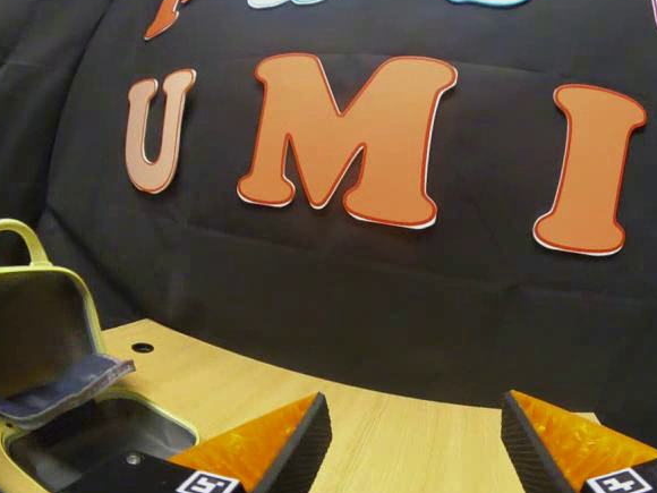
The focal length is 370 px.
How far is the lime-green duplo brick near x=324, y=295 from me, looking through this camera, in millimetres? not in view
Distance of the table near x=419, y=455 from the lens, in millimetres? 487 mm
